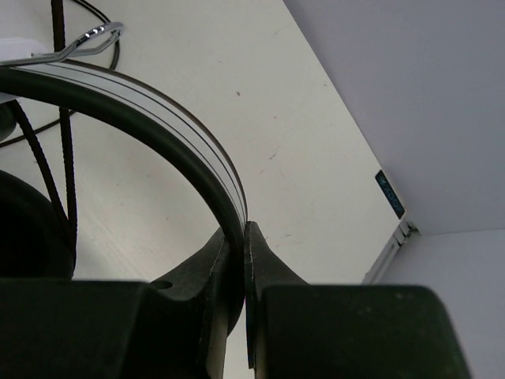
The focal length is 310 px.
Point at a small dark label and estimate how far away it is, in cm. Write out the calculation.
Location: (381, 178)
Opposite edges: (378, 173), (402, 215)
Size in the image = sqrt((402 - 378)**2 + (215 - 173)**2) = 48 px
Real size ~ 10.7 cm
Depth = focal length * real size / size in the image = 310 * 10.7 / 48 = 69.1 cm
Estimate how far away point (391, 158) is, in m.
0.63
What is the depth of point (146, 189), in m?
0.38
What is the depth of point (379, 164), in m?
0.65
